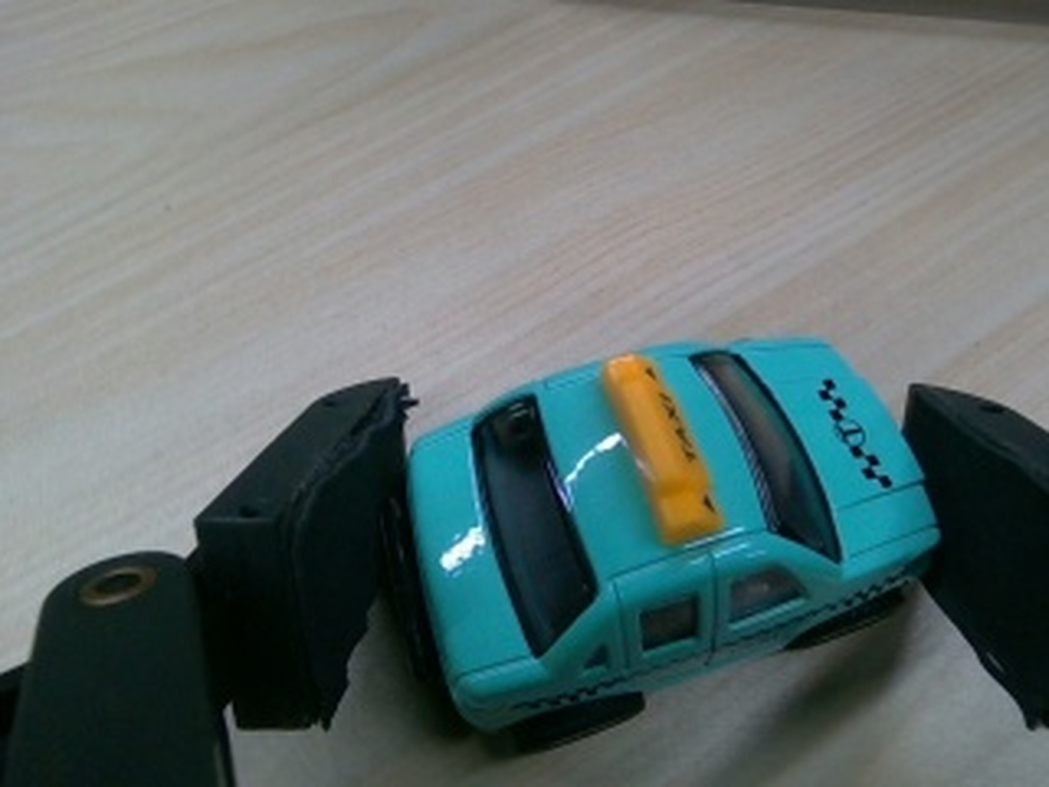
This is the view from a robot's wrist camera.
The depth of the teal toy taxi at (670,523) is 7cm.
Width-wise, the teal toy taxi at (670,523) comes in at 3cm.
